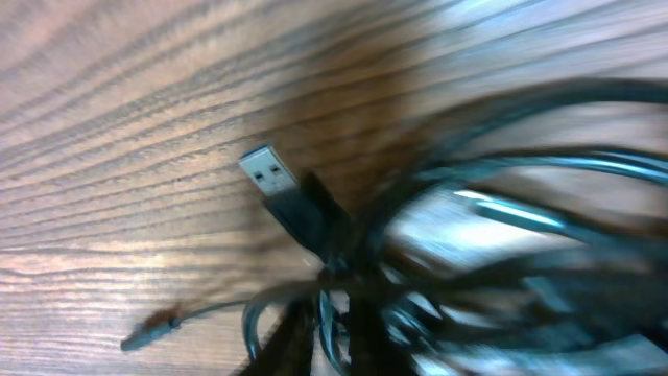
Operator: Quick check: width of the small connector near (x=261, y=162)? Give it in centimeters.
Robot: Approx. 1.7 cm.
